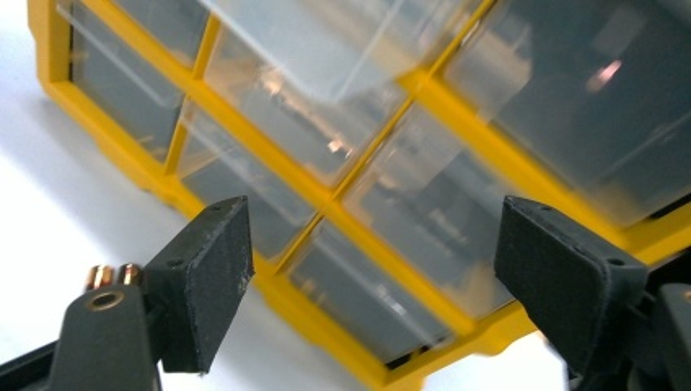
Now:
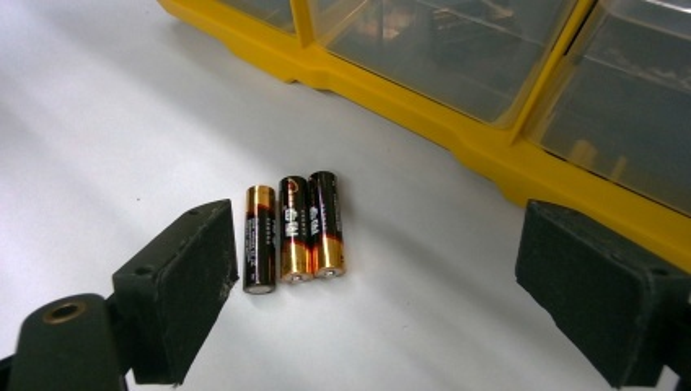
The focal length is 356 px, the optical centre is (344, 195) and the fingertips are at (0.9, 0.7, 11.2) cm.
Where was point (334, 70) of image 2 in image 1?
[182, 197]
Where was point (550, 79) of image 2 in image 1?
[300, 245]
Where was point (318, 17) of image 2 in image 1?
[183, 159]
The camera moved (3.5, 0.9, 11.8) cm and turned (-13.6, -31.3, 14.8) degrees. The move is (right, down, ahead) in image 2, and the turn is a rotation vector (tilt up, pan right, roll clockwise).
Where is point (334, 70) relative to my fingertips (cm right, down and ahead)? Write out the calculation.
Match in image 1: (182, 197)
Lens distortion: small
Corrected for the turn = (182, 197) rotated by (13.6, 31.3, -14.8) degrees = (379, 128)
Parallax in y = 128 − 70 = 58 px
Pixels from centre = 128 − 195 = -67 px
Depth = (focal length × move down − pixels from centre × move ahead) ÷ parallax = (356 × 0.9 − (-67) × 11.8) ÷ 58 = (320.4 − (-790.6)) ÷ 58 = 1111 ÷ 58 = 19.2 cm
Right of the camera = (x − centre x) × depth ÷ focal length = (334 − 344) × 19.2 ÷ 356 = -0.5 cm
Down from the camera = (y − centre y) × depth ÷ focal length = (70 − 195) × 19.2 ÷ 356 = -6.7 cm
From the fingertips = (right, down, depth) − fingertips = (-0.5, -6.7, 19.2) − (0.9, 0.7, 11.2) = (-1.4, -7.4, 8.0) cm
Between the fingers? no
